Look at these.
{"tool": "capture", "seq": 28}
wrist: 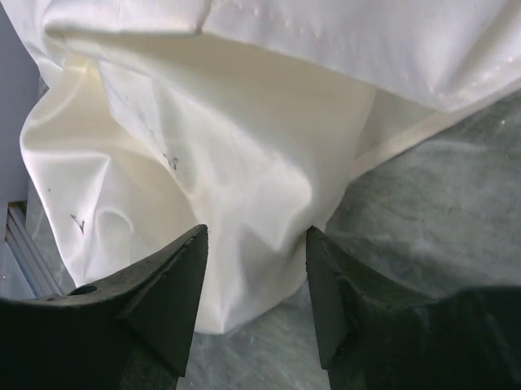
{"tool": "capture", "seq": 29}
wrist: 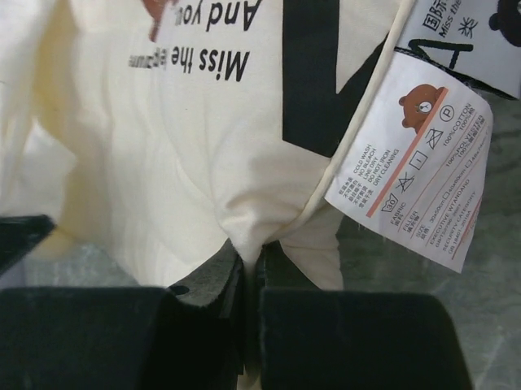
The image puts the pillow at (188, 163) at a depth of 0.14 m.
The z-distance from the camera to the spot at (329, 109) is 0.10 m.
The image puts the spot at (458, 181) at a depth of 0.10 m.
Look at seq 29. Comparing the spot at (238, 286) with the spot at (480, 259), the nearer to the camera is the spot at (238, 286).
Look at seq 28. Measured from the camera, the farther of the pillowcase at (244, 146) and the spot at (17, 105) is the spot at (17, 105).
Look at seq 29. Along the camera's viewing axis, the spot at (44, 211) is 0.24 m out.
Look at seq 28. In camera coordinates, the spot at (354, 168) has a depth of 0.15 m.
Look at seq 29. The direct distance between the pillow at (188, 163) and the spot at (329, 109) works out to 0.07 m.
